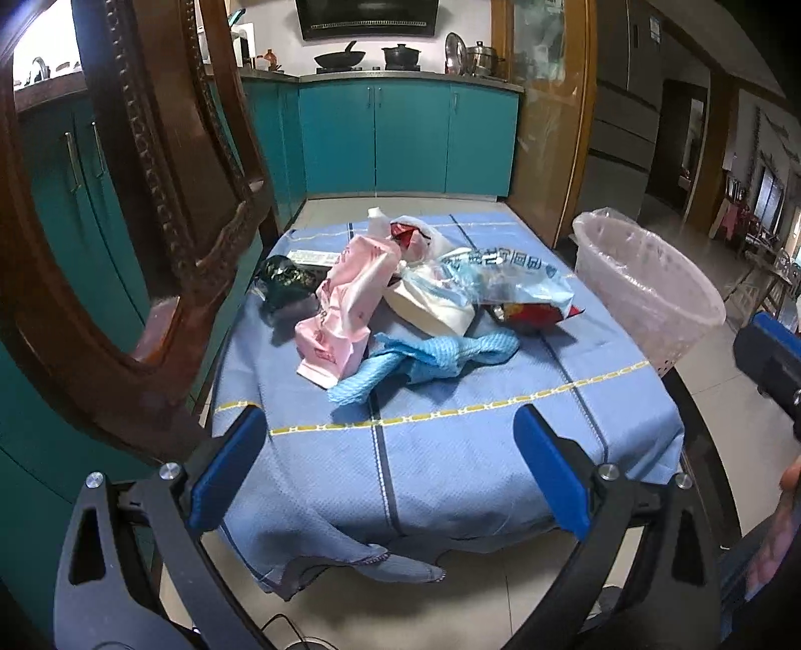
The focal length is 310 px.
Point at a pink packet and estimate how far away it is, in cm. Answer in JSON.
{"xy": [332, 339], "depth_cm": 22.9}
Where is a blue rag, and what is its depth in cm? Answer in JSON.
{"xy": [440, 357], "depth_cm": 21.1}
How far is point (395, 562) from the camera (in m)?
0.176
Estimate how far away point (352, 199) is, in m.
1.755
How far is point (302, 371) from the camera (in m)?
0.247
